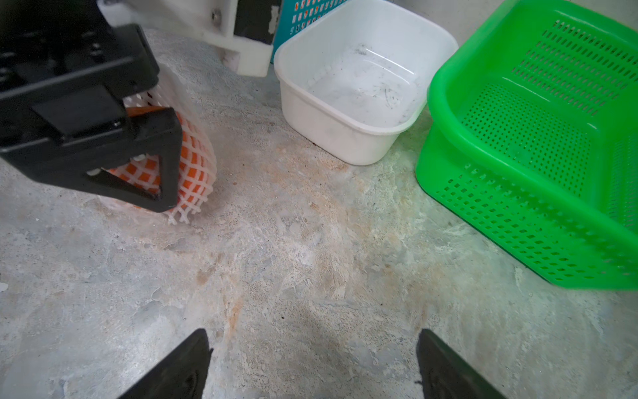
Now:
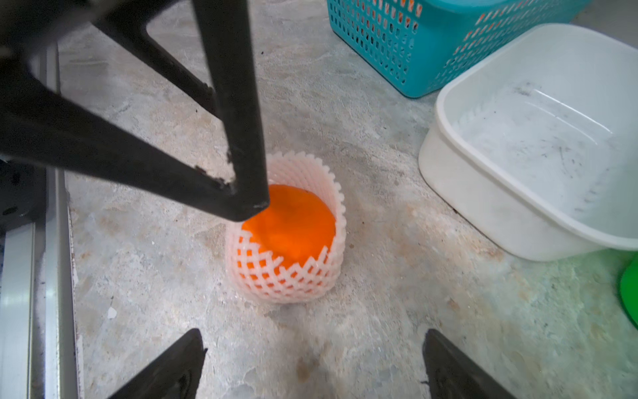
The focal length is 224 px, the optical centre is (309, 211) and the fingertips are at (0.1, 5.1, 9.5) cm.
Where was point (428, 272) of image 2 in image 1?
[296, 189]
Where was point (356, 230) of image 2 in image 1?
[238, 171]
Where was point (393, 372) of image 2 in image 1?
[273, 259]
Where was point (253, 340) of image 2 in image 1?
[156, 269]
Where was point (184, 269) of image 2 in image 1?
[77, 233]
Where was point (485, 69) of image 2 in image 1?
[315, 33]
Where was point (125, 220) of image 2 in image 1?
[1, 207]
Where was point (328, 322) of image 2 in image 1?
[220, 240]
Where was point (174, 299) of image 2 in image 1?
[71, 259]
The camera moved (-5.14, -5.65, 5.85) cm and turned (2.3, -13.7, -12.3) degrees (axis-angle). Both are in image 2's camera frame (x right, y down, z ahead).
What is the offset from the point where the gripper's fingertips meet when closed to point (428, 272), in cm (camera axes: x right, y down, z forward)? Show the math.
Match in image 1: (296, 189)
Lens distortion: small
With the camera's turn undone = (296, 189) rotated by (-2.3, 13.7, 12.3) degrees = (354, 201)
Parallax in x = 354 − 428 = -74 px
Pixels from centre = 354 − 309 = 45 px
Depth = (focal length × move right − pixels from centre × move ahead) ÷ parallax = (224 × (-5.14) − 45 × 5.85) ÷ (-74) = (-1151.36 − 263.25) ÷ (-74) = -1414.61 ÷ (-74) = 19.1 cm
Right of the camera ≈ 10.2 cm
Down from the camera ≈ 4.9 cm
Offset = (right, down, depth) − fingertips = (10.2, 4.9, 19.1) − (0.1, 5.1, 9.5) = (10.1, -0.2, 9.6) cm
Between the fingers? no
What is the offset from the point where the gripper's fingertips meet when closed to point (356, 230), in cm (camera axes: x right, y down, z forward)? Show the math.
Match in image 1: (238, 171)
Lens distortion: small, but non-square pixels can throw off triangulation
Depth by eye ≈ 20.6 cm
Right of the camera = (x − centre x) × depth ÷ focal length = (356 − 309) × 20.6 ÷ 224 = 4.3 cm
Down from the camera = (y − centre y) × depth ÷ focal length = (230 − 211) × 20.6 ÷ 224 = 1.7 cm
Offset = (right, down, depth) − fingertips = (4.3, 1.7, 20.6) − (0.1, 5.1, 9.5) = (4.2, -3.4, 11.1) cm
Between the fingers? no
